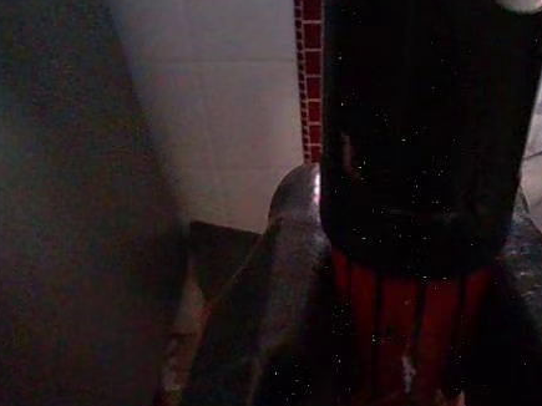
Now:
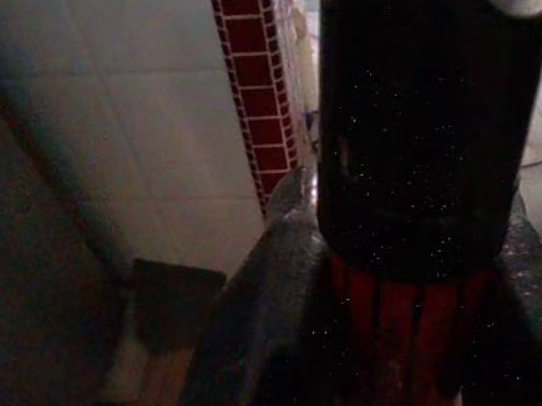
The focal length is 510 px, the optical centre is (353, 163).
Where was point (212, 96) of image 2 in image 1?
[282, 82]
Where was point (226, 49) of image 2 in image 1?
[300, 45]
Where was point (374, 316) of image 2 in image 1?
on the gripper
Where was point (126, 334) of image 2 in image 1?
[188, 279]
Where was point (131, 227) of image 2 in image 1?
[194, 192]
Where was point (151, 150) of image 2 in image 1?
[225, 124]
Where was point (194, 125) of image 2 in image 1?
[264, 105]
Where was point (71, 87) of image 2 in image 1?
[172, 71]
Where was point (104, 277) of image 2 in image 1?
[174, 229]
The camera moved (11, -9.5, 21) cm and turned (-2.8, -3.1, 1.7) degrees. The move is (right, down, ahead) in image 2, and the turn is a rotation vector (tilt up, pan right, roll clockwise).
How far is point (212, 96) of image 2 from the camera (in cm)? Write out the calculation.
In image 1: (282, 82)
Lens distortion: small
Without the rotation = (282, 82) rotated by (2.8, 3.1, -1.7) degrees = (307, 59)
Shift in x = 307 - 212 = 95 px
Pixels from centre = 307 - 353 = -46 px
Depth = (focal length × move right - pixels from centre × move ahead) / shift = (510 × 11 - (-46) × 21) / 95 = (5610 - (-966)) / 95 = 6576 / 95 = 69.2 cm
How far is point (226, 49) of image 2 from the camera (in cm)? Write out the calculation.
In image 1: (300, 45)
Lens distortion: small
Without the rotation = (300, 45) rotated by (2.8, 3.1, -1.7) degrees = (323, 20)
Shift in x = 323 - 226 = 97 px
Pixels from centre = 323 - 353 = -30 px
Depth = (focal length × move right - pixels from centre × move ahead) / shift = (510 × 11 - (-30) × 21) / 97 = (5610 - (-630)) / 97 = 6240 / 97 = 64.3 cm
